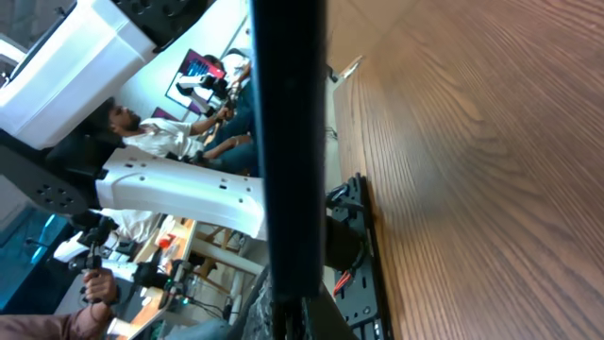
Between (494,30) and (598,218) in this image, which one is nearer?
(598,218)

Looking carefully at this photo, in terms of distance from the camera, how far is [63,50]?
21.9 cm

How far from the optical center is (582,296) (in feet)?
0.779

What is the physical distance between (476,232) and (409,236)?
0.087 m

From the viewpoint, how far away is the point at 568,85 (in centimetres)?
32.8

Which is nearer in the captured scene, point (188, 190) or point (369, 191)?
point (188, 190)

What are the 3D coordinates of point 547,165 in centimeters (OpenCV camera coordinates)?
(25.0, -0.3, 30.4)

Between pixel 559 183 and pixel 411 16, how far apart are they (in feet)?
1.843

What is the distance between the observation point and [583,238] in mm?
254

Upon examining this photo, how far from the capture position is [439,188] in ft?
1.310

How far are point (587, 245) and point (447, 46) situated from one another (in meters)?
0.402

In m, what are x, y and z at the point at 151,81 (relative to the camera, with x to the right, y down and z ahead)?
(-1.604, -0.946, 3.306)

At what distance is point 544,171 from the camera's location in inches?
11.98

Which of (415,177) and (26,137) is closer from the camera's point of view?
(26,137)

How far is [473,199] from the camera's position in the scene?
1.152 feet

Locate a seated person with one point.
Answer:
(155, 142)

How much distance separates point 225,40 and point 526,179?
3656 millimetres

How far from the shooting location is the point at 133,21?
0.204 metres
